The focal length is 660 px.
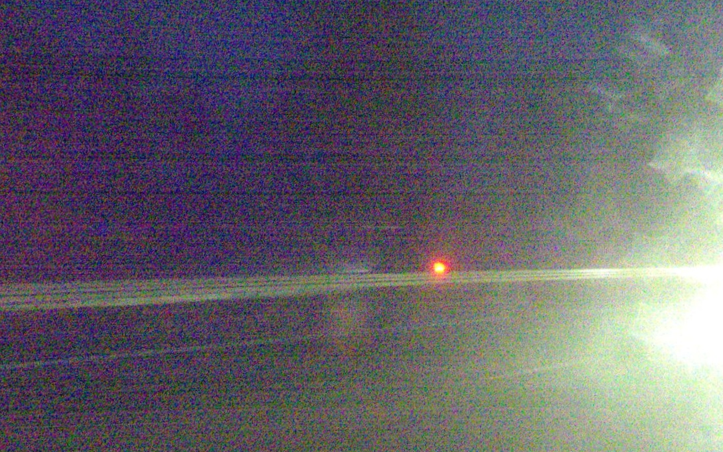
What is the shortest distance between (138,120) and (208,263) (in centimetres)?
1730

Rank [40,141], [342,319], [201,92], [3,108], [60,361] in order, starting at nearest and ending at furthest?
1. [60,361]
2. [342,319]
3. [3,108]
4. [40,141]
5. [201,92]

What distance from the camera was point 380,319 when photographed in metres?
12.1

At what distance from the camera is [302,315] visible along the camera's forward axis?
42.3 feet

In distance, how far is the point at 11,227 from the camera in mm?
39451

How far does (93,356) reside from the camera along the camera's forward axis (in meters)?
8.50

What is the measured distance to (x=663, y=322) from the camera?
1150cm

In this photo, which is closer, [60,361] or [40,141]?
[60,361]

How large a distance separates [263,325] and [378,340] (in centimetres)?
281

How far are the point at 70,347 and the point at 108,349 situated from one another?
0.44 metres

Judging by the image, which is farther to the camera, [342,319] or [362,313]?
[362,313]

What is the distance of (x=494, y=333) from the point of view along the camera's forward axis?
1018cm

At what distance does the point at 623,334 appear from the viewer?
10005mm

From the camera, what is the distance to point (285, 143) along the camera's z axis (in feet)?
64.5

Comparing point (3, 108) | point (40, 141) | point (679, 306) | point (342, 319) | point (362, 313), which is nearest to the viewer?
point (342, 319)

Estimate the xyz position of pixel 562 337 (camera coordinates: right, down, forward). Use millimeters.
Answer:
(3024, 1605, 9581)

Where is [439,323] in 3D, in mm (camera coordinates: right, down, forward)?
(1382, 1622, 11330)

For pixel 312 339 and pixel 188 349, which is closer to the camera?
pixel 188 349

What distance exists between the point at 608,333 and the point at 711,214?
6988 cm

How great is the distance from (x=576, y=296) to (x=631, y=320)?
220 inches

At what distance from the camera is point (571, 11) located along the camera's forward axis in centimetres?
125

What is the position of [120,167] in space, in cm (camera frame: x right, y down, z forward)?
(-1794, -425, 5258)

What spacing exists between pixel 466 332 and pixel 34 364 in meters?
5.73
